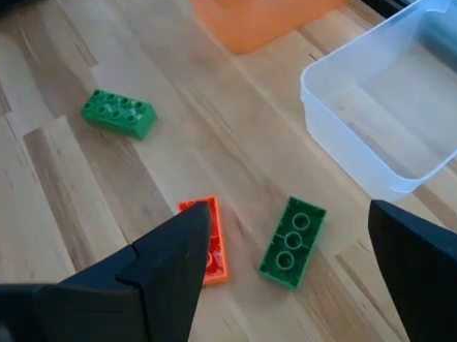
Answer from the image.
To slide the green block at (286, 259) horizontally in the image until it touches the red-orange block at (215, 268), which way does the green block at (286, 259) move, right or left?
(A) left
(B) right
A
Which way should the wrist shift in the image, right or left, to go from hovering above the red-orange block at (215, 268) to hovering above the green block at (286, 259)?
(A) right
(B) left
A
